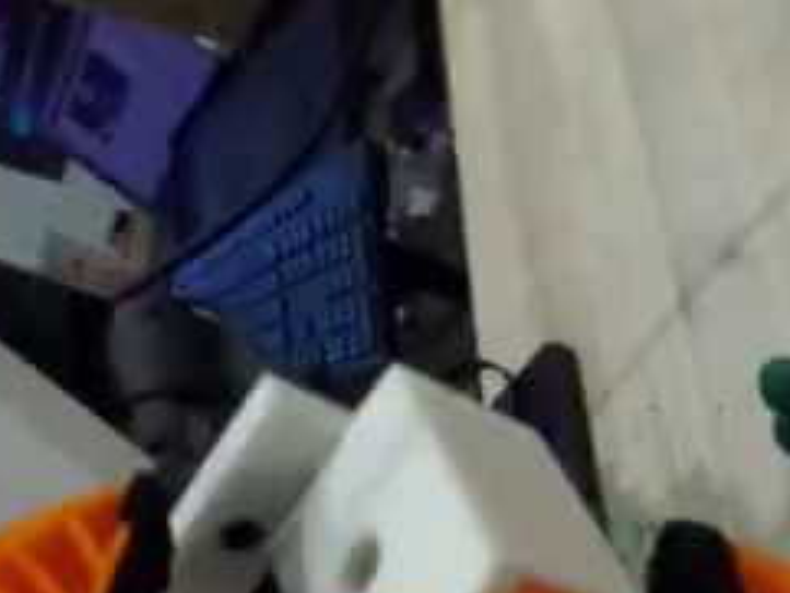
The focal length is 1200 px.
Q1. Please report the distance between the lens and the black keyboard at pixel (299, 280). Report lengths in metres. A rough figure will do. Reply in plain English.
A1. Roughly 0.73 meters.

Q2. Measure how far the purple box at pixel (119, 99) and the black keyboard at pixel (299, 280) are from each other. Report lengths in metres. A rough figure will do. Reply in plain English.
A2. Roughly 1.16 meters in a straight line.

